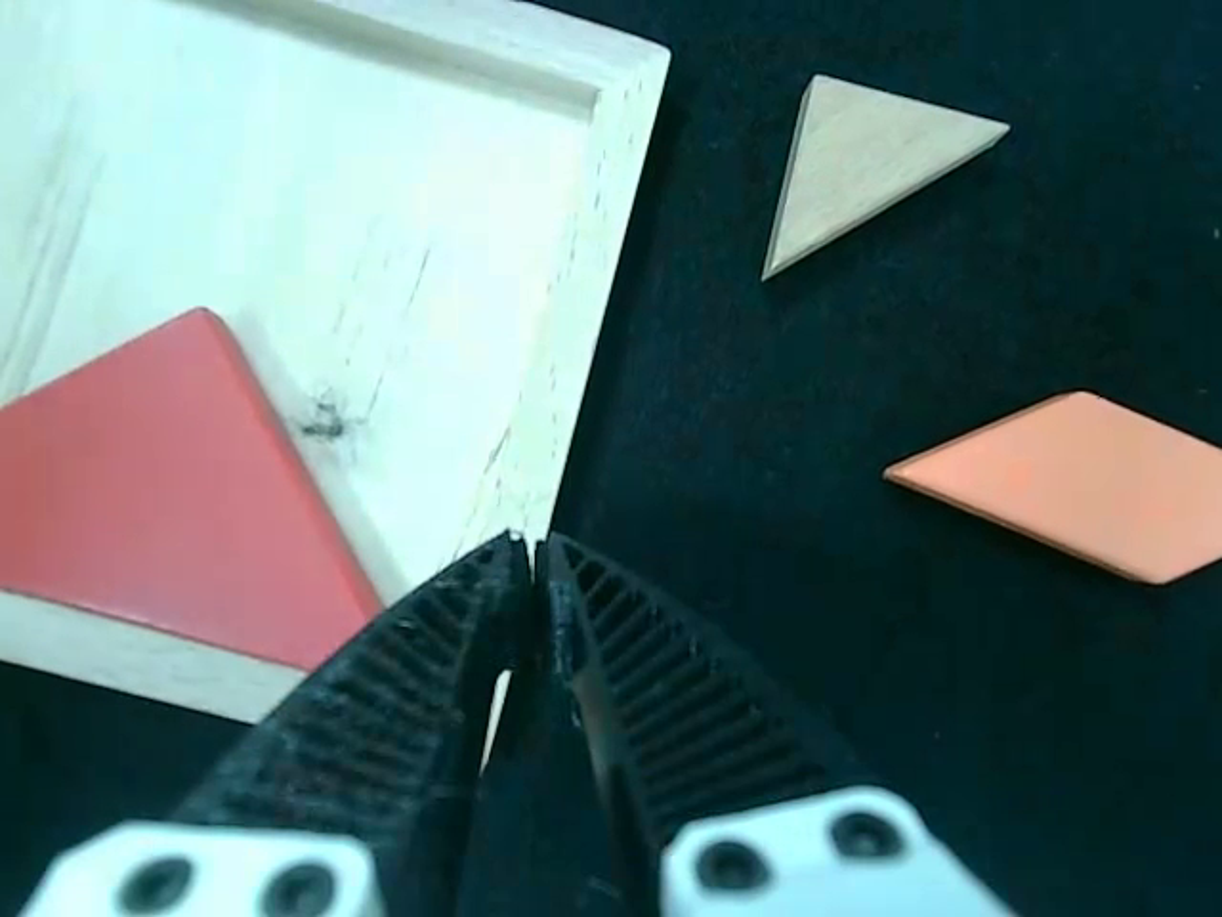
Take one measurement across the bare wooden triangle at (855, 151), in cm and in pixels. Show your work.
Physical span ≈ 2.6 cm
Edges: (811, 77), (888, 207)
Span in the image = sqrt((888 - 811)^2 + (207 - 77)^2) = 151 px
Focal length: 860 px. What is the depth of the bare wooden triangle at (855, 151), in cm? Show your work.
Distance from the camera = focal length * physical span / span in the image = 860 * 2.6 / 151 = 14.8 cm
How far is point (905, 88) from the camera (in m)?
0.156
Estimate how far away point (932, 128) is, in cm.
14.9
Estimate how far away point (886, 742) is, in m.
0.151
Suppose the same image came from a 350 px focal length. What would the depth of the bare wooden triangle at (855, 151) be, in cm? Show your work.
Distance from the camera = focal length * physical span / span in the image = 350 * 2.6 / 151 = 6.0 cm
